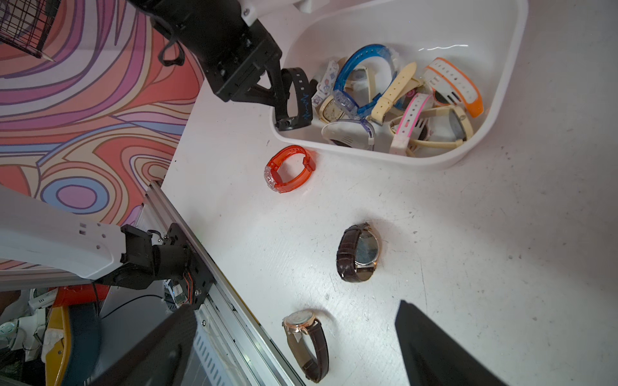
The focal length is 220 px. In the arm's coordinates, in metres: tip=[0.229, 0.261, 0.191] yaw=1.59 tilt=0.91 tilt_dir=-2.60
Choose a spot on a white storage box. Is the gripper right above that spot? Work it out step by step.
White storage box: pixel (510, 67)
Spot straight below the gripper: (390, 284)
Offset right in the picture ~ 0.119 m
Offset up in the picture ~ 0.155 m
Picture right, in the arm's axes = (cos(yaw), sin(yaw)) = (cos(1.59), sin(1.59)) = (-0.019, 1.000)
Picture up, in the arm's axes = (-sin(yaw), cos(yaw)) = (-1.000, -0.019)
Move = offset right * picture right + offset up * picture up = 0.119 * (-0.019, 1.000) + 0.155 * (-1.000, -0.019) = (-0.157, 0.116) m
Goal = tip + move = (0.229, 0.261) + (-0.157, 0.116) = (0.072, 0.377) m
Distance to move = sqrt((-0.157)**2 + 0.116**2) = 0.195 m
Lined up (within 0.02 m)? 0.195 >= 0.02, so no
